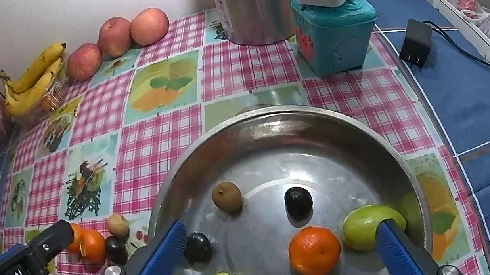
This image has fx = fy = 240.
which is wider irl, the dark plum-like fruit located at (299, 202) or the black adapter?
(a) the dark plum-like fruit
(b) the black adapter
Answer: b
To reach the dark plum-like fruit located at (299, 202), does the black adapter need to go left or right, judging by the image?
(a) left
(b) right
Answer: a
Relative to the photo, should the dark plum-like fruit located at (299, 202) be pushed down or up so it arrives at the black adapter?
(a) up
(b) down
Answer: a
